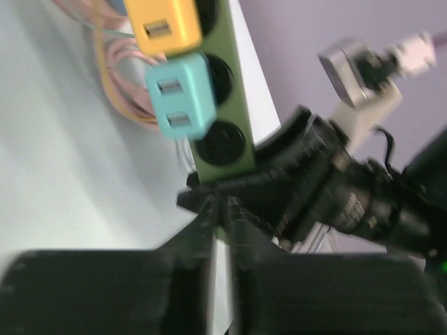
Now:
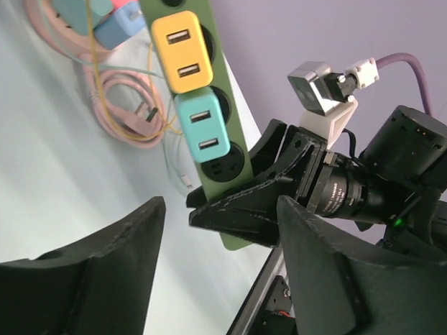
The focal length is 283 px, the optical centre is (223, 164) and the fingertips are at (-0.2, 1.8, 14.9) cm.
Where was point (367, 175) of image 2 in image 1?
[403, 193]
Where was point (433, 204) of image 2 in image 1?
out of view
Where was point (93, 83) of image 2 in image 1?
[101, 53]
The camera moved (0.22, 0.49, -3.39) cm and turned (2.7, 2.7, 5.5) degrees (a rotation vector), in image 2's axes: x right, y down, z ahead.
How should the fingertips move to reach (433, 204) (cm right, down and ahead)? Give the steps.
In image 1: out of view, so can't triangulate
Depth ~ 24.7 cm
Right of the camera ~ 18.7 cm
Down from the camera ~ 3.6 cm
From the fingertips = (right, down, depth) - fingertips = (18.7, 3.6, 24.7) - (-0.2, 1.8, 14.9) = (18.9, 1.8, 9.8) cm
Between the fingers? no
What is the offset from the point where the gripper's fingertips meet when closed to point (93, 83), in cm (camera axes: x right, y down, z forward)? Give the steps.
In image 1: (101, 53)
Lens distortion: small, but the shift is too small to rely on once the turn is undone
Depth ~ 31.3 cm
Right of the camera = (x - centre x) * depth / focal length = (93 - 223) * 31.3 / 283 = -14.4 cm
Down from the camera = (y - centre y) * depth / focal length = (83 - 164) * 31.3 / 283 = -9.0 cm
From the fingertips = (right, down, depth) - fingertips = (-14.4, -9.0, 31.3) - (-0.2, 1.8, 14.9) = (-14.2, -10.8, 16.4) cm
Between the fingers? no
